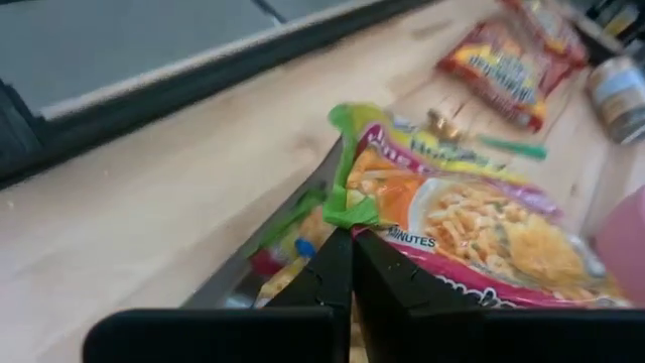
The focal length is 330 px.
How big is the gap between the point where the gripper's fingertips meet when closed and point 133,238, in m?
0.156

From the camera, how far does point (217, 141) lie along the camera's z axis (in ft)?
0.823

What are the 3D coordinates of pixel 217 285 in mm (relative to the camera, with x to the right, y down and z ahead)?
(-66, 62, 201)

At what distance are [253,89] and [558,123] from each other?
39.7cm

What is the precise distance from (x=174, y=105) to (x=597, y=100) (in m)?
0.556

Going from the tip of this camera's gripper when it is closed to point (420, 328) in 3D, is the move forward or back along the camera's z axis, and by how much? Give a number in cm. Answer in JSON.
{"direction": "back", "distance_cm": 5.8}

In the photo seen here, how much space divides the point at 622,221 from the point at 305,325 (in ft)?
1.159

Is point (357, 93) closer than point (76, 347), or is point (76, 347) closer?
point (76, 347)

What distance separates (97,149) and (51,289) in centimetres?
9.2

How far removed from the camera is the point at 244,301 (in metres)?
0.201

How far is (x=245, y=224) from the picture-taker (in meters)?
0.226

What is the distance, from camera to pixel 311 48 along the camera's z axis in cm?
33.5

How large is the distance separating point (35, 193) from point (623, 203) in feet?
1.479

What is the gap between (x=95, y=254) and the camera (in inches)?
7.41

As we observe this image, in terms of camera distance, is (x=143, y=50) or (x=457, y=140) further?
(x=457, y=140)

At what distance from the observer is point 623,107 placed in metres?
0.432

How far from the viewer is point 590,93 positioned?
0.482 metres

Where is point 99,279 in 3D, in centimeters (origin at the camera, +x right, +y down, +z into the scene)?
(-12.7, 5.4, 18.3)

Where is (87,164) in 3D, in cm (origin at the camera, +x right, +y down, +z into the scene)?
(-15.6, -1.3, 21.2)

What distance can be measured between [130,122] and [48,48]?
9.5cm

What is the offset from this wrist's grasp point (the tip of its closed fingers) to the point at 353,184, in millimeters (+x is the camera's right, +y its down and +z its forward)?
(0, -19, 10)

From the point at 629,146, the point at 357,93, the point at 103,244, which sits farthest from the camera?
the point at 629,146

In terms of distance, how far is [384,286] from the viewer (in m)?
0.068

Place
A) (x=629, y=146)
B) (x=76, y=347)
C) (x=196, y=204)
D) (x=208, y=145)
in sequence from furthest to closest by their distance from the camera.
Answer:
(x=629, y=146) → (x=208, y=145) → (x=196, y=204) → (x=76, y=347)

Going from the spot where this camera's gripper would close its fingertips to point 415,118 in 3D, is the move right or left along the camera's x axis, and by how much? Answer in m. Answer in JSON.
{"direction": "right", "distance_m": 0.084}

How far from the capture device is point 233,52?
0.278 m

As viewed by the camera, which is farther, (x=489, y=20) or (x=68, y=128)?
(x=489, y=20)
